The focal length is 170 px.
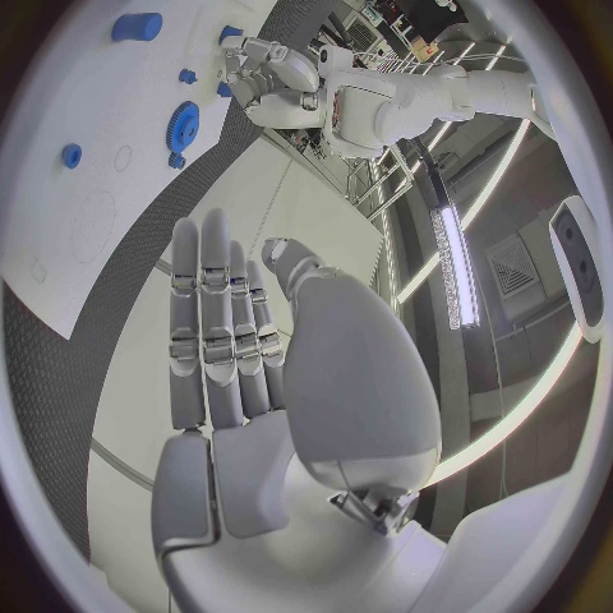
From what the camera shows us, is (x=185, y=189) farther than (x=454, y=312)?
No

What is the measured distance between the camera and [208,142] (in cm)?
25.6

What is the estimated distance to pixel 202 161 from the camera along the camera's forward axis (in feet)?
0.927

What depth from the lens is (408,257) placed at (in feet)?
7.907

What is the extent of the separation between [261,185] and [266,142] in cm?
26.4

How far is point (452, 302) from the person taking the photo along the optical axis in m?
0.435

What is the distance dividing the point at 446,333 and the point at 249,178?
2.390m

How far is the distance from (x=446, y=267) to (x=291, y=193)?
0.997 m

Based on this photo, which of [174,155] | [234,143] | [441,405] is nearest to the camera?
[174,155]

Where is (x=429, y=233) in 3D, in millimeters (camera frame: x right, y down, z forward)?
(1906, -866, 2045)

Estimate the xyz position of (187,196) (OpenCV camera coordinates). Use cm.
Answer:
(-24.5, -19.1, 29.9)

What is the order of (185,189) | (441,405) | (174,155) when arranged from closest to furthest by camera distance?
(174,155)
(185,189)
(441,405)

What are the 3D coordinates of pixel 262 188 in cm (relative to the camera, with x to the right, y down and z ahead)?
(-24.9, -62.2, 102.4)

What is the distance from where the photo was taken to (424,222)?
2.127 metres

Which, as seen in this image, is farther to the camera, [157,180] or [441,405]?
[441,405]

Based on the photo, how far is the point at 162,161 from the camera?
165 millimetres

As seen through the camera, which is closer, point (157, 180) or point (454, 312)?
point (157, 180)

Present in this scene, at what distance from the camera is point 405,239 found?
248.1cm

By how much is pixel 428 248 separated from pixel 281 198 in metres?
2.220

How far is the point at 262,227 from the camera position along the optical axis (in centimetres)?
107.9

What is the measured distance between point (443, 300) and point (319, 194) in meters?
1.838

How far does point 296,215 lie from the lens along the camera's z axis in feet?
3.762

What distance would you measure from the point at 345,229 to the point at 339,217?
0.092m
